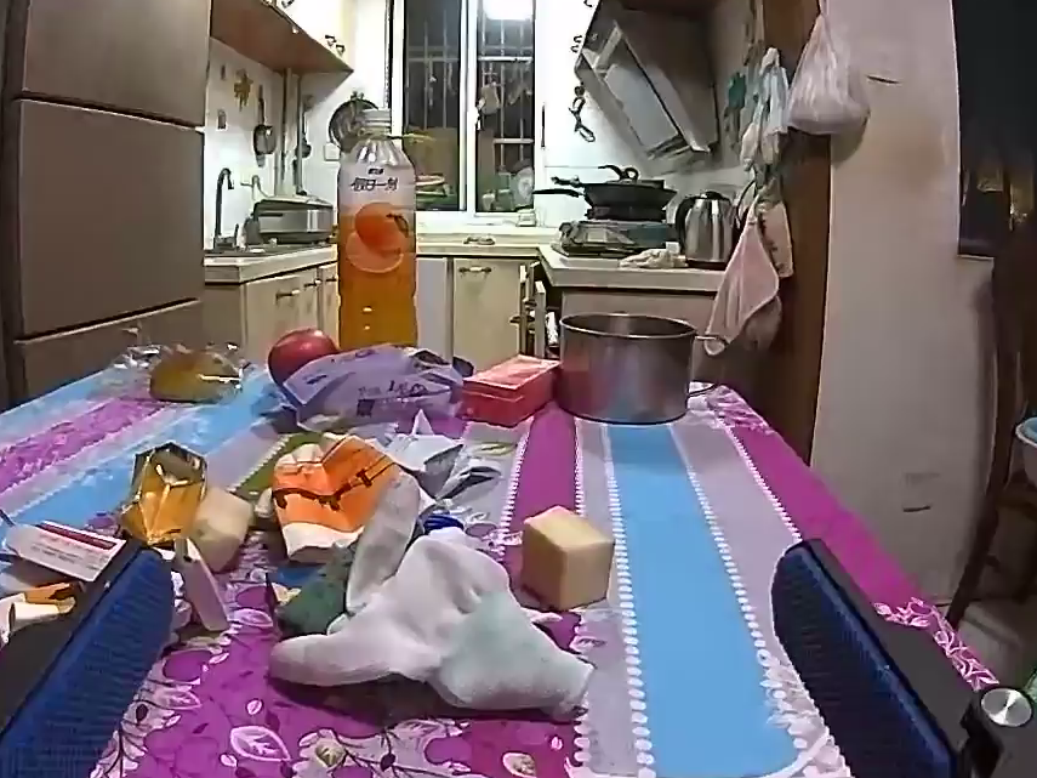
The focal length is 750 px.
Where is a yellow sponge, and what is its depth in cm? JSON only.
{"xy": [569, 558], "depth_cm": 35.6}
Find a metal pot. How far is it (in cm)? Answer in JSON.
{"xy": [624, 367], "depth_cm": 69.7}
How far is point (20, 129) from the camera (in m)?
0.880
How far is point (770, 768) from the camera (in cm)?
23.2
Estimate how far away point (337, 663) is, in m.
0.269
